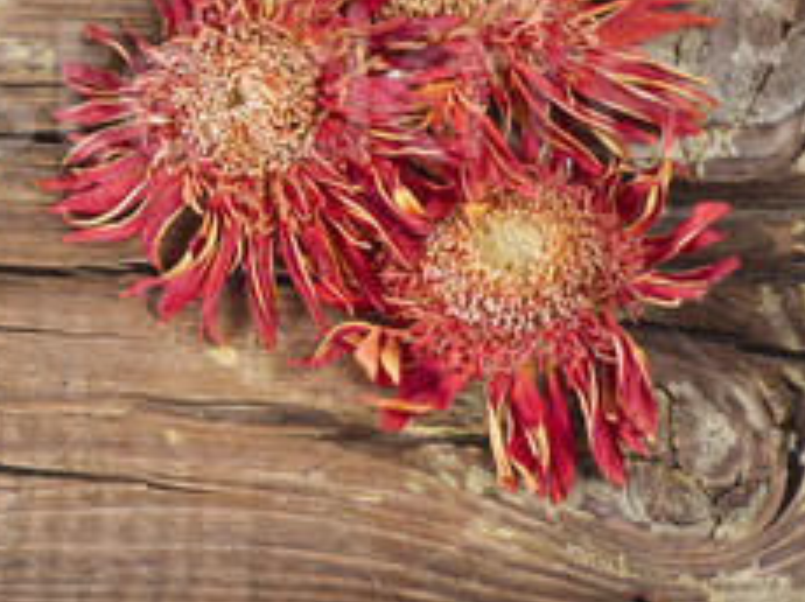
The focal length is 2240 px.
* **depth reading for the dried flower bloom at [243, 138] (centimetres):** 42.5
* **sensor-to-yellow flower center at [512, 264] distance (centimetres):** 42.7
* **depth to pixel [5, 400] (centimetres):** 44.8
